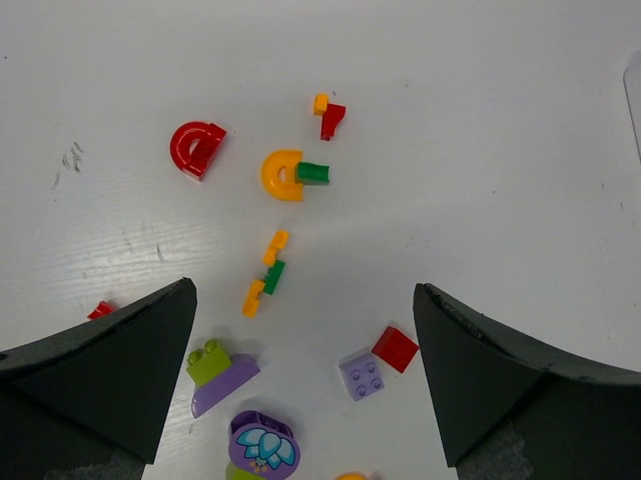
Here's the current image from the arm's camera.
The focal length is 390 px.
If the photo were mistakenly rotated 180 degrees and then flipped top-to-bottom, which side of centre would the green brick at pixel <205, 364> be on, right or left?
right

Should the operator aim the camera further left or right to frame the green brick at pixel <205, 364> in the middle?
left

